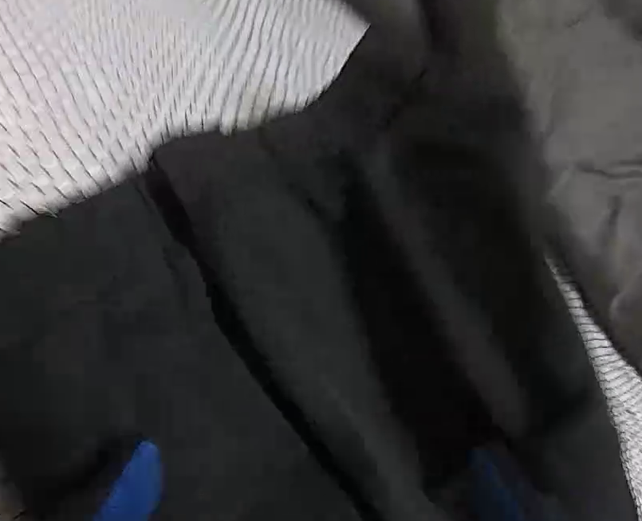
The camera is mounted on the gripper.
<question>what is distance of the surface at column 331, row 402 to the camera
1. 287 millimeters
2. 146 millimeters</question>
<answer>2. 146 millimeters</answer>
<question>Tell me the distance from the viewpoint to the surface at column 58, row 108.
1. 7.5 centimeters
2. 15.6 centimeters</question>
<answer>2. 15.6 centimeters</answer>
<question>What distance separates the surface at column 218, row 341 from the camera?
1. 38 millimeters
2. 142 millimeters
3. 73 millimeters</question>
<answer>2. 142 millimeters</answer>
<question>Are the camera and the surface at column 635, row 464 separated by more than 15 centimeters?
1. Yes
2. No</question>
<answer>1. Yes</answer>
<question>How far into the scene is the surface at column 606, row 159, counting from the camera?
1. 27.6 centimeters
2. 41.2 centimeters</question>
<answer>2. 41.2 centimeters</answer>
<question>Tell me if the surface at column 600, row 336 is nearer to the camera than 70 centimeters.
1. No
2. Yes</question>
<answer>2. Yes</answer>
